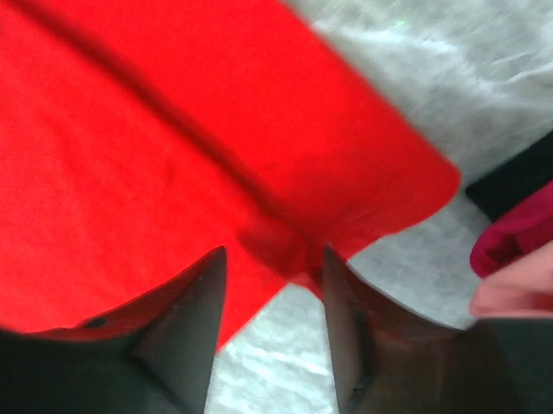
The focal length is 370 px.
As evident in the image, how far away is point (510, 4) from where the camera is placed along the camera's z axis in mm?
109

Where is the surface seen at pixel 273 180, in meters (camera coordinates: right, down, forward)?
(-0.001, -0.011, 0.149)

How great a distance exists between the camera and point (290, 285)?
0.613 ft

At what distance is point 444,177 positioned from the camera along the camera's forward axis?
0.14 meters

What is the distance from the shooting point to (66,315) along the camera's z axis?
8.86 inches

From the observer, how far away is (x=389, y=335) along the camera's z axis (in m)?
0.06

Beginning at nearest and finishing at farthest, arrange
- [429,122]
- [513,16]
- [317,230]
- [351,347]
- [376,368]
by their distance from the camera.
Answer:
1. [376,368]
2. [351,347]
3. [513,16]
4. [429,122]
5. [317,230]

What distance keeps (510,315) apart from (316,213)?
77 millimetres

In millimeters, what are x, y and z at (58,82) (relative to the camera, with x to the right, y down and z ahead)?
(-83, -47, 142)

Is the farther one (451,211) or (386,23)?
(451,211)

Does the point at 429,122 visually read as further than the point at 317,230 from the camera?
No

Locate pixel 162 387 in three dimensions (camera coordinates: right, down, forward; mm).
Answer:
(-24, 37, 76)

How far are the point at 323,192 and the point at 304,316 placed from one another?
83 millimetres

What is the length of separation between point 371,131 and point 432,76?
2.7cm

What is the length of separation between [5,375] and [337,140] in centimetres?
11.6

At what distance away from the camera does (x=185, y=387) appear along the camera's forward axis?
0.09m

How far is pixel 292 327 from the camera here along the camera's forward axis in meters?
0.20

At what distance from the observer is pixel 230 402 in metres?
0.26

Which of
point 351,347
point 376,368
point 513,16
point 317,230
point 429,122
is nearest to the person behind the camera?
point 376,368

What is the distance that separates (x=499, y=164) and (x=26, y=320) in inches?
10.85

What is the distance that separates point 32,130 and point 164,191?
0.06 meters

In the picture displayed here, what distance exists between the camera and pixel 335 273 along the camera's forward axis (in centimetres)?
11.4

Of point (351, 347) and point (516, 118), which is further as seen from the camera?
point (516, 118)
